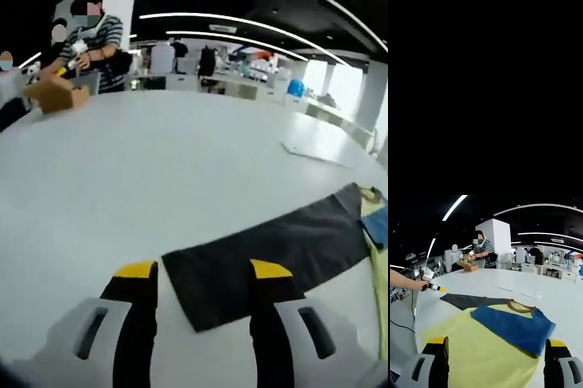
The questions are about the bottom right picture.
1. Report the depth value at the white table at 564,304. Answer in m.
0.299 meters
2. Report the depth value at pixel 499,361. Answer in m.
0.151 meters
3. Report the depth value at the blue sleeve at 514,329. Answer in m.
0.233 meters
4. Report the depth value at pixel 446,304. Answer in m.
0.443 meters
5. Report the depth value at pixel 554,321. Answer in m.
0.228 meters
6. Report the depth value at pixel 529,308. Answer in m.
0.315 meters
